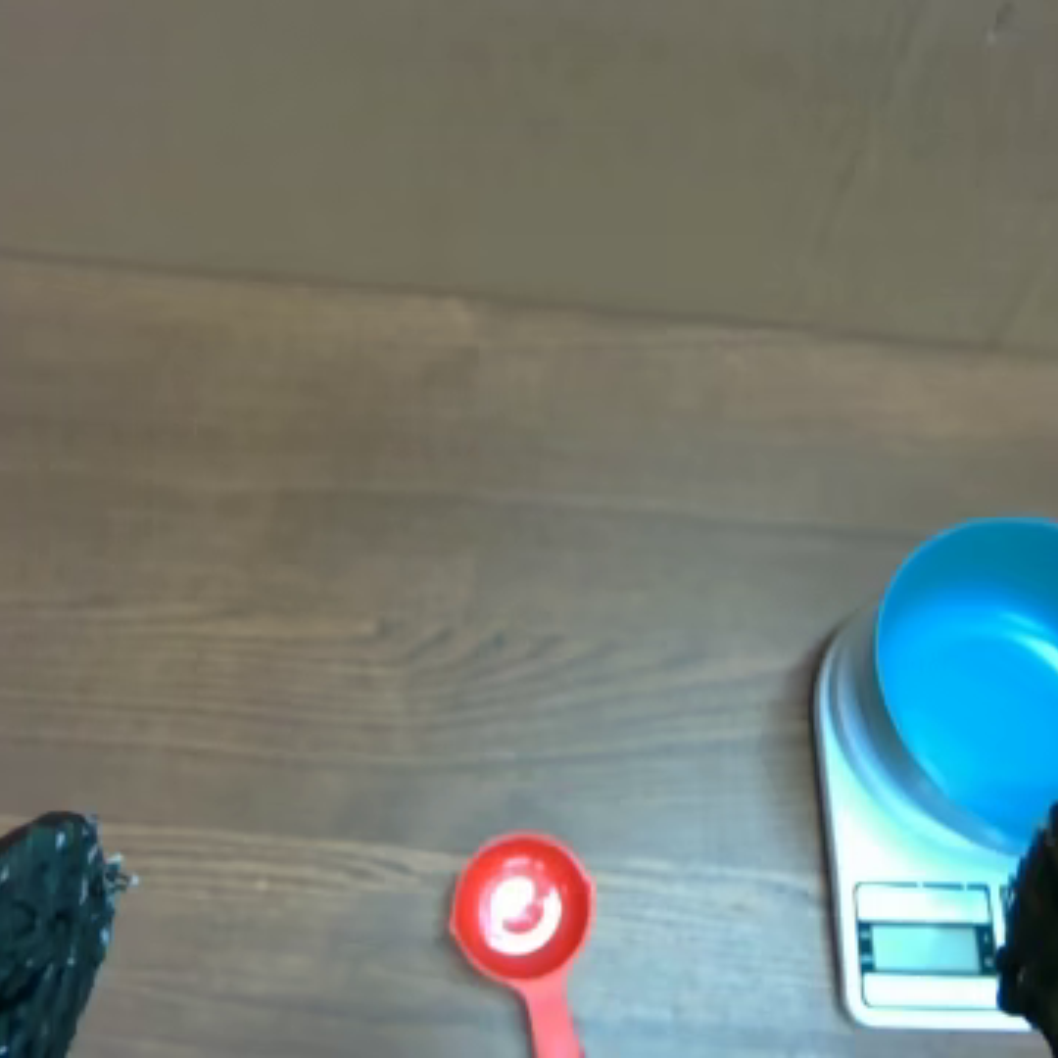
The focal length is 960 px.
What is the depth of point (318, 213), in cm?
61.2
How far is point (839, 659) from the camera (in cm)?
50.9
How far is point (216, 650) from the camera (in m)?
0.519
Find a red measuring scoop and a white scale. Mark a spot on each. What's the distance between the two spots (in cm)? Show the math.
Red measuring scoop: at (524, 886), depth ≈ 44.8 cm
White scale: at (921, 883), depth ≈ 46.3 cm
Offset in the image plane ≈ 19.2 cm
Depth offset = 46.3 - 44.8 = 1.5 cm
Distance = √(offset in the image plane² + depth offset²) = √(19.2² + 1.5²) = 19.3 cm
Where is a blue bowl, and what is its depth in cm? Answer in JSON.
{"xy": [1047, 659], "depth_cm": 51.2}
